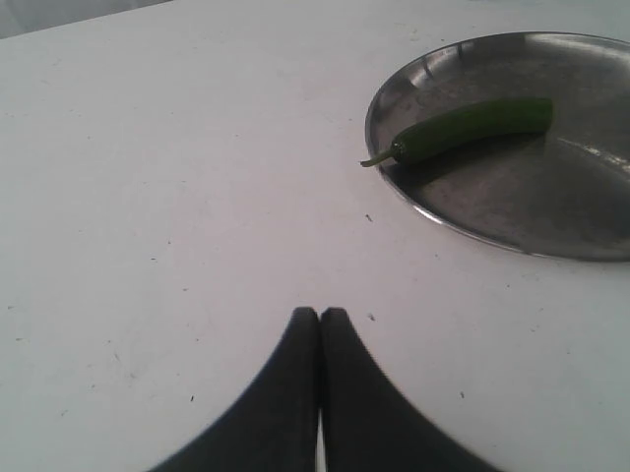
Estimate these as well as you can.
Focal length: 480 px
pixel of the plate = (x=551, y=210)
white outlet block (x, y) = not in frame
